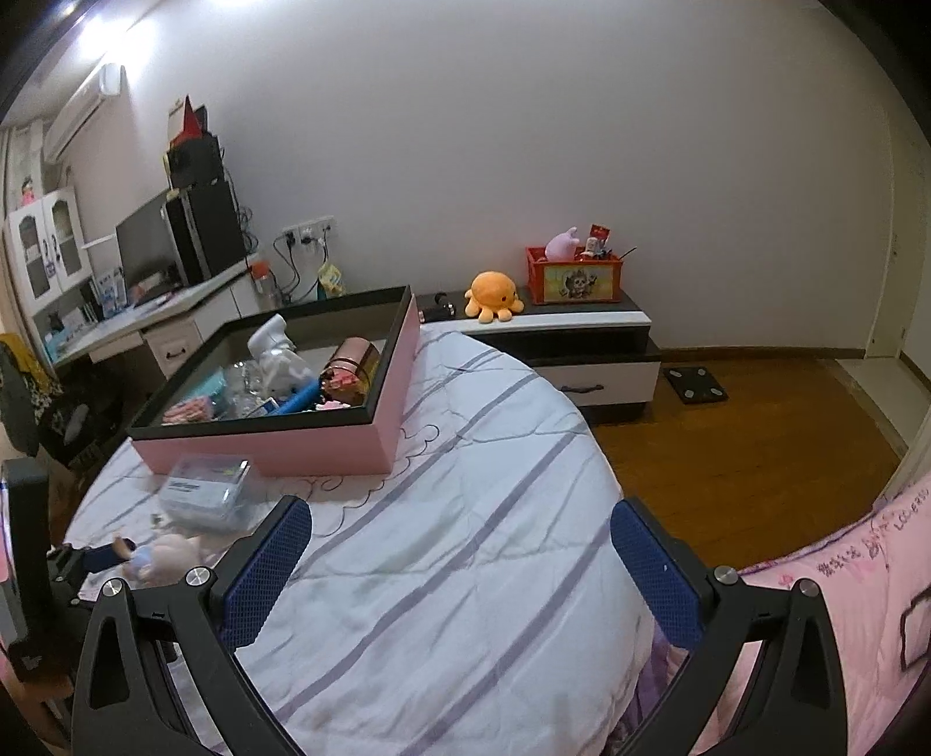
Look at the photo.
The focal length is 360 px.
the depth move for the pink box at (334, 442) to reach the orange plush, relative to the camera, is farther
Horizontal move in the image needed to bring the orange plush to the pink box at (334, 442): left.
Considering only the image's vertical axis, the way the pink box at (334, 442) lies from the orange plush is down.
